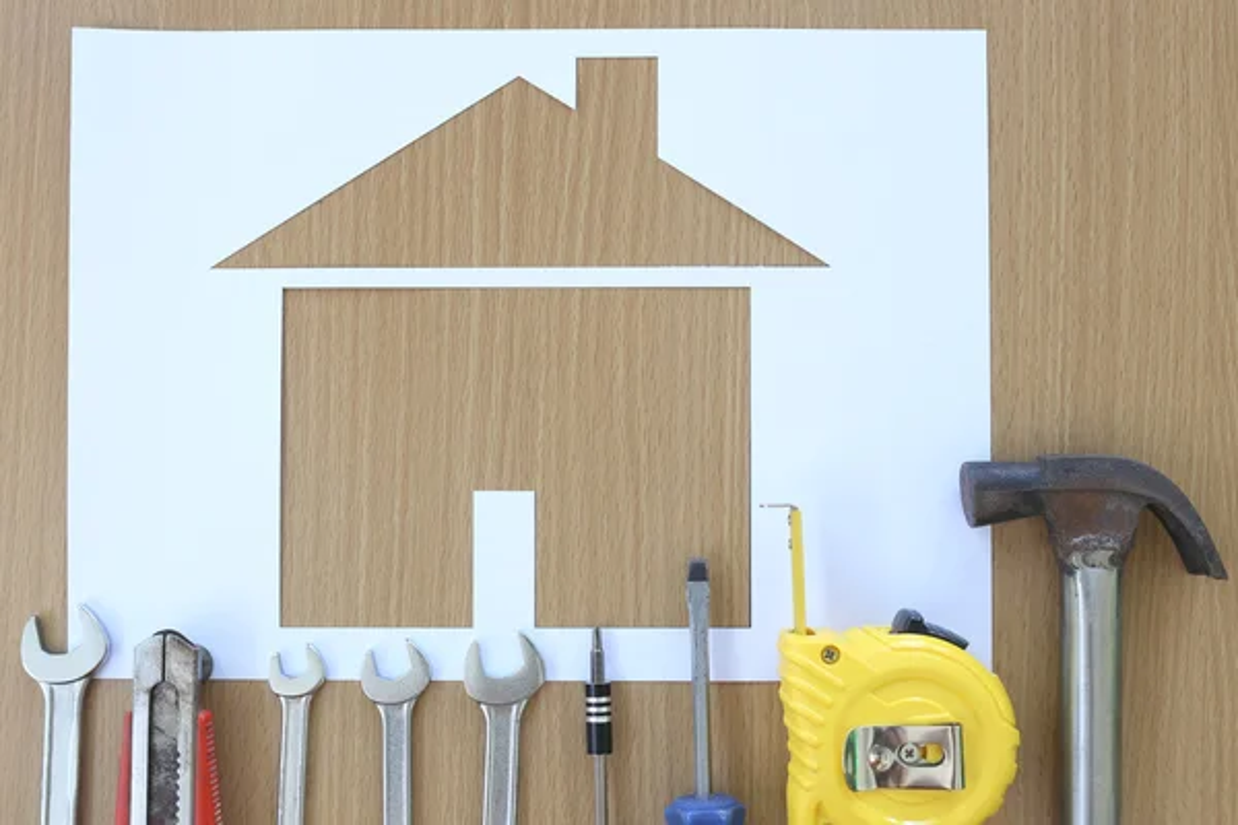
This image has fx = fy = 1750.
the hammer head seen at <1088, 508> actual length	3in
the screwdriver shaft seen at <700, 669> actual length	3in
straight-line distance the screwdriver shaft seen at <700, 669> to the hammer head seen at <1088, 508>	5in
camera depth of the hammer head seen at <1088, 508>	22in
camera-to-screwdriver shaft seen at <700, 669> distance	22in
